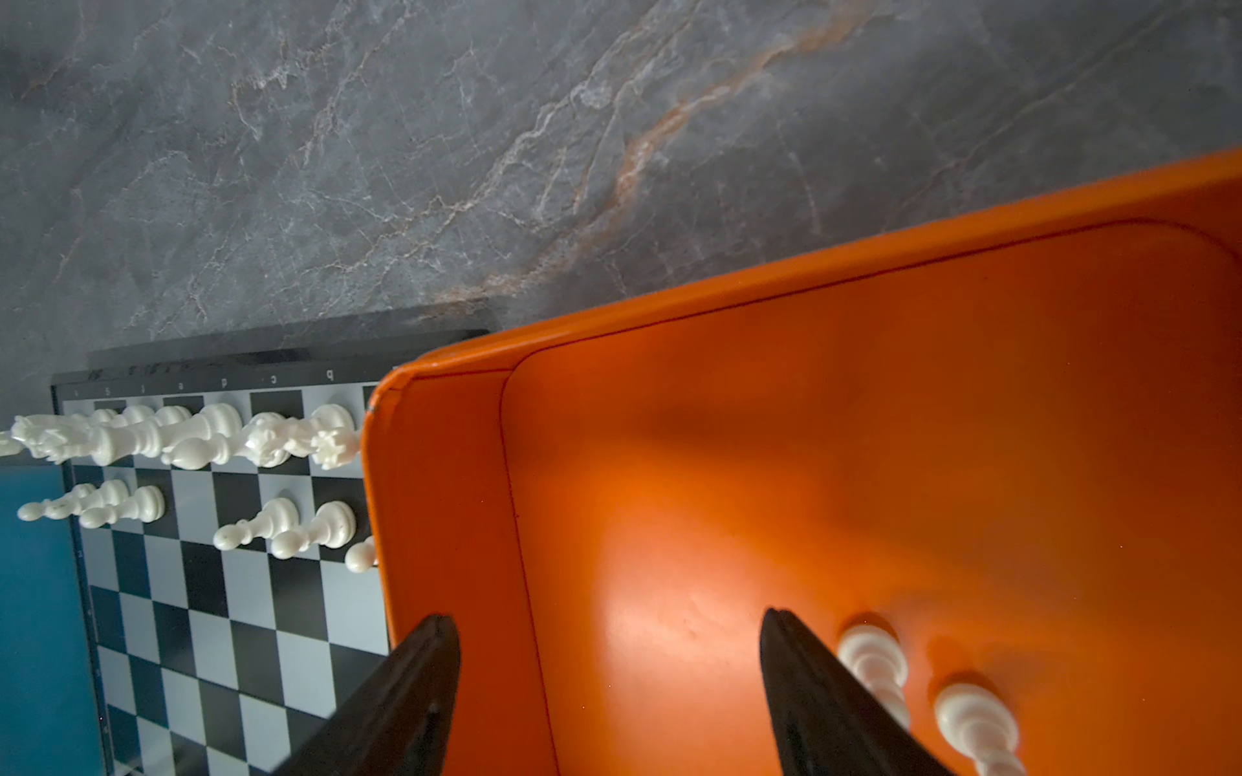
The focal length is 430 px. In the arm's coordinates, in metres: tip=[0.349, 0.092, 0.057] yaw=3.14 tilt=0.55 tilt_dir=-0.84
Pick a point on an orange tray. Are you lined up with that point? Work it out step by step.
Orange tray: at (920, 427)
Going straight down, the gripper lands at: (654, 552)
Offset right in the picture ≈ 0.068 m
Offset up in the picture ≈ 0.040 m
Picture right, in the arm's axes = (cos(yaw), sin(yaw)) = (cos(3.14), sin(3.14)) = (-1.000, 0.002)
Picture up, in the arm's axes = (-sin(yaw), cos(yaw)) = (-0.002, -1.000)
Move = offset right · picture right + offset up · picture up = 0.068 · (-1.000, 0.002) + 0.040 · (-0.002, -1.000) = (-0.068, -0.040) m
New position = tip + move = (0.349, 0.092) + (-0.068, -0.040) = (0.281, 0.052) m
Distance to move = √((-0.068)² + (-0.040)²) = 0.079 m
Lined up (within 0.02 m)? 0.079 ≥ 0.02, so no
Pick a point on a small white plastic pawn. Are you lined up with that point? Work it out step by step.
Small white plastic pawn: at (977, 723)
Going straight down, the gripper lands at: (654, 552)
Offset right in the picture ≈ 0.080 m
Offset up in the picture ≈ -0.024 m
Picture right, in the arm's axes = (cos(yaw), sin(yaw)) = (cos(3.14), sin(3.14)) = (-1.000, 0.002)
Picture up, in the arm's axes = (-sin(yaw), cos(yaw)) = (-0.002, -1.000)
Move = offset right · picture right + offset up · picture up = 0.080 · (-1.000, 0.002) + (-0.024) · (-0.002, -1.000) = (-0.080, 0.024) m
New position = tip + move = (0.349, 0.092) + (-0.080, 0.024) = (0.269, 0.116) m
Distance to move = √((-0.080)² + 0.024²) = 0.084 m
Lined up (within 0.02 m)? 0.084 ≥ 0.02, so no
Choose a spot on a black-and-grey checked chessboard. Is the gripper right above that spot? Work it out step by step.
Black-and-grey checked chessboard: at (239, 639)
Going straight down, the gripper lands at: (654, 552)
Offset right in the picture ≈ -0.186 m
Offset up in the picture ≈ -0.061 m
Picture right, in the arm's axes = (cos(yaw), sin(yaw)) = (cos(3.14), sin(3.14)) = (-1.000, 0.002)
Picture up, in the arm's axes = (-sin(yaw), cos(yaw)) = (-0.002, -1.000)
Move = offset right · picture right + offset up · picture up = -0.186 · (-1.000, 0.002) + (-0.061) · (-0.002, -1.000) = (0.186, 0.061) m
New position = tip + move = (0.349, 0.092) + (0.186, 0.061) = (0.535, 0.153) m
Distance to move = √(0.186² + 0.061²) = 0.196 m
Lined up (within 0.02 m)? 0.196 ≥ 0.02, so no
